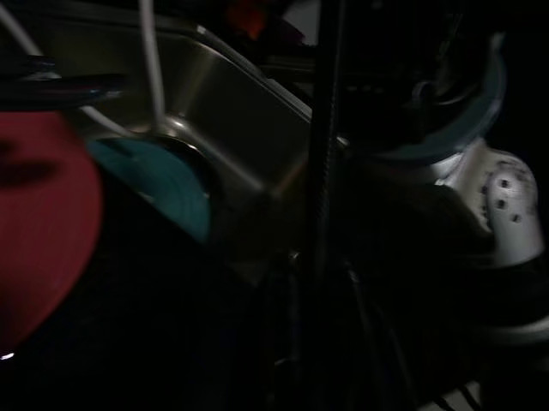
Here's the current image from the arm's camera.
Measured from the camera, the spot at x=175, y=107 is 25 inches away.
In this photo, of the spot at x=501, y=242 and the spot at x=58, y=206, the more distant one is the spot at x=501, y=242.
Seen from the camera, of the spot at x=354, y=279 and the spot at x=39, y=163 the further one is the spot at x=39, y=163.
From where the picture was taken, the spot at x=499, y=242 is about 8 inches away.
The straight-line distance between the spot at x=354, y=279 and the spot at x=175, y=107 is 24 inches.
